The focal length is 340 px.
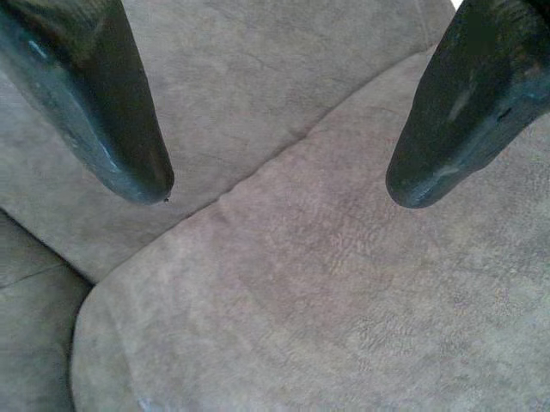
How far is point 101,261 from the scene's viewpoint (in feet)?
1.444

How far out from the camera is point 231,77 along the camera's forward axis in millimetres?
284

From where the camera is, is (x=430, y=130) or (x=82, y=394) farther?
(x=82, y=394)

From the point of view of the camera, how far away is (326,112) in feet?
0.956

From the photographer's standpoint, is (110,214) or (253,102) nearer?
(253,102)

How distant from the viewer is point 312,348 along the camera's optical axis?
0.760 ft

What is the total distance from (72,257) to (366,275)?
407 mm

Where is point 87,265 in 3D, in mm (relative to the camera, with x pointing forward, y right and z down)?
(452, -254, 82)

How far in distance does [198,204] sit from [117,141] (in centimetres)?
29.1

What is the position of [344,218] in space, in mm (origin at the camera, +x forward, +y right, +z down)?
(216, 43, 9)

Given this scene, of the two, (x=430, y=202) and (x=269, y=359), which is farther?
(x=269, y=359)

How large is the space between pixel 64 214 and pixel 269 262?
29.6cm

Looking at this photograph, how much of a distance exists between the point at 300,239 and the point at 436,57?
0.169 meters

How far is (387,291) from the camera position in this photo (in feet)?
0.668

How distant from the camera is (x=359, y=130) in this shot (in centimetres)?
22.8

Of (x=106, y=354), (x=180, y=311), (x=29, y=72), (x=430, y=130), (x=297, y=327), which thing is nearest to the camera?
(x=29, y=72)

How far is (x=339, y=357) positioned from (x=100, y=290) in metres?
0.332

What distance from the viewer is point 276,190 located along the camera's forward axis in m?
0.257

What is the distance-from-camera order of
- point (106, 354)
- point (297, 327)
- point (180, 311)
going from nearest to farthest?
point (297, 327) → point (180, 311) → point (106, 354)

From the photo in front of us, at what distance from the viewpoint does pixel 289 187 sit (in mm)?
249

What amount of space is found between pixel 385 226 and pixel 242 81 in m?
0.170

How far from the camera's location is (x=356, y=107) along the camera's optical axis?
24.2 cm

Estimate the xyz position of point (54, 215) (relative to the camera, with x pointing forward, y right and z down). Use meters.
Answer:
(0.408, -0.269, 0.013)
